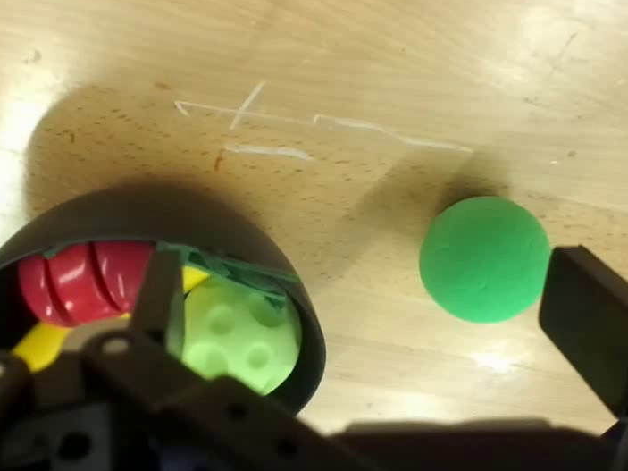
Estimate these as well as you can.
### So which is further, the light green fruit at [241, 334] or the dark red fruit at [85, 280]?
The light green fruit.

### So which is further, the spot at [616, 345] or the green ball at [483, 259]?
The green ball at [483, 259].

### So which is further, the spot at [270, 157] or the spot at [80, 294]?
The spot at [270, 157].

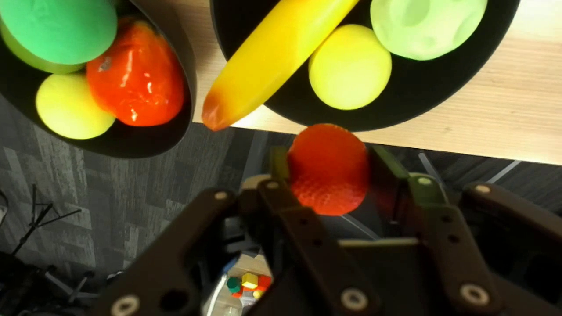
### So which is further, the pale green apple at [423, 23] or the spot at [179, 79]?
The spot at [179, 79].

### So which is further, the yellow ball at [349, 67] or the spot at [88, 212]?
The spot at [88, 212].

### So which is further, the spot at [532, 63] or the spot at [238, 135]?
The spot at [238, 135].

